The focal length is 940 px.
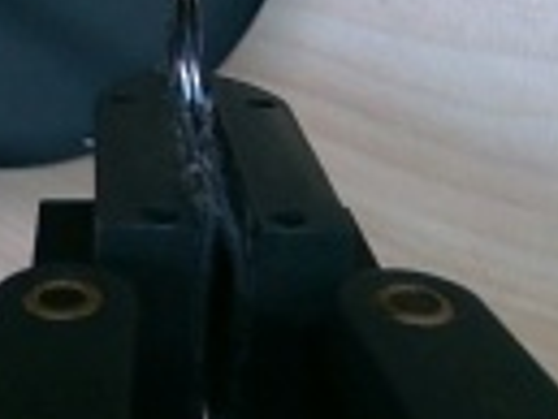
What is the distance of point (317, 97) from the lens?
0.26 meters

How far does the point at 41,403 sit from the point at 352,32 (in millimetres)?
214

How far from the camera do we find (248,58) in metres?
0.26

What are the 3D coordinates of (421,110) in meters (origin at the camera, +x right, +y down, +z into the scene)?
(0.038, -0.028, 0.267)

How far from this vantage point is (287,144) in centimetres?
9.5

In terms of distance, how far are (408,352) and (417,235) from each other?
0.647ft

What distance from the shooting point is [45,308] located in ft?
0.24

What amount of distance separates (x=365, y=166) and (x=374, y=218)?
1.4 cm

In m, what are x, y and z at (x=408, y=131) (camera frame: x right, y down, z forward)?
(0.034, -0.022, 0.267)

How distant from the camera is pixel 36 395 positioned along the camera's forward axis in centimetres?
6.3

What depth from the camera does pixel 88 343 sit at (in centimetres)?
6.9

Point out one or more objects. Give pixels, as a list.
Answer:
- thin ring (188,66)

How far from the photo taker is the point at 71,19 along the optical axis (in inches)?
9.86

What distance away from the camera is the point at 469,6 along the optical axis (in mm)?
269
